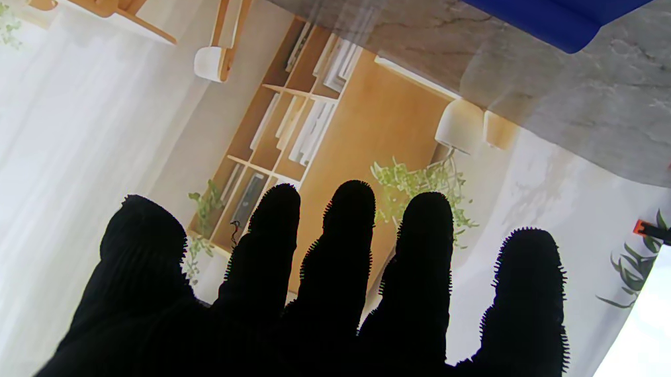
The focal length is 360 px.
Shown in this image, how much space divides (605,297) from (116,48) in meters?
0.821

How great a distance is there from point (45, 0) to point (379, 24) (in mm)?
449

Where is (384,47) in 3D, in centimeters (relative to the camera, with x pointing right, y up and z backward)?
(6.4, 18.9, -48.7)

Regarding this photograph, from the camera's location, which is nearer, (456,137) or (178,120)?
(178,120)

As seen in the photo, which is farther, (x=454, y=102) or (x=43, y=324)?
(x=454, y=102)

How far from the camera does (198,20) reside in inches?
19.25

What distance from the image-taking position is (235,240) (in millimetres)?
478

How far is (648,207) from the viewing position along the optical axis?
59.9cm

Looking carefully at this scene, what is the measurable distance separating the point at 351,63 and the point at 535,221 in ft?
1.201

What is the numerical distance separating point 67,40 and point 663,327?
106.1 cm

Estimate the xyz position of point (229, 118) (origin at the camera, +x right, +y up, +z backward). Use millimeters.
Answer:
(-146, 97, -487)

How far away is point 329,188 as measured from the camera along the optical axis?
507 millimetres

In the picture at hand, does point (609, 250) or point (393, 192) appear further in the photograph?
point (609, 250)

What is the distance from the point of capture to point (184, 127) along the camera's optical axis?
47.4 centimetres

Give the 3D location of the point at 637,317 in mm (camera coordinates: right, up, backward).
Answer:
(502, -214, -633)

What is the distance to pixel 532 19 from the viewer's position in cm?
22.3

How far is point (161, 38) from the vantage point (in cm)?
47.7

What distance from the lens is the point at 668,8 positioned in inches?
7.86

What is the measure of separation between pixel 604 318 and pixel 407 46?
53.5cm

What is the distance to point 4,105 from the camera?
1.430 feet

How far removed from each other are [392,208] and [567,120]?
23.7 centimetres
